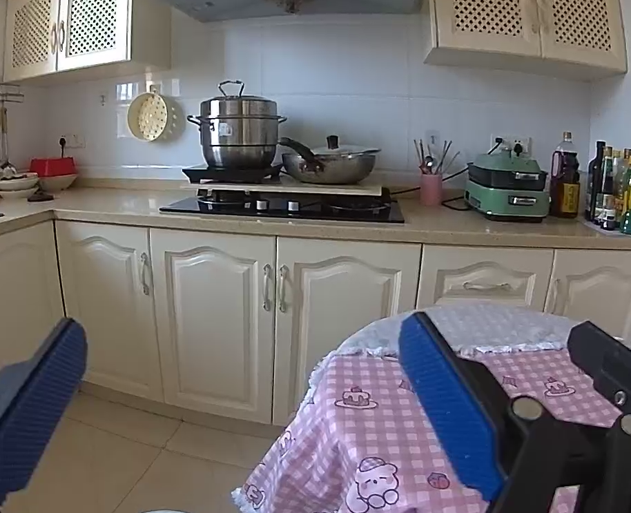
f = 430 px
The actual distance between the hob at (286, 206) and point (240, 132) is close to thirty-one centimetres.
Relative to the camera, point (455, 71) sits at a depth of one hundred fifty-one centimetres.
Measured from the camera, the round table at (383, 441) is forty-six centimetres away.
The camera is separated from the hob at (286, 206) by one hundred thirty centimetres.
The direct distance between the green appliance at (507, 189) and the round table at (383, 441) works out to ninety-seven centimetres.
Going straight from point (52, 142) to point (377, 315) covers one hundred eighty-two centimetres.
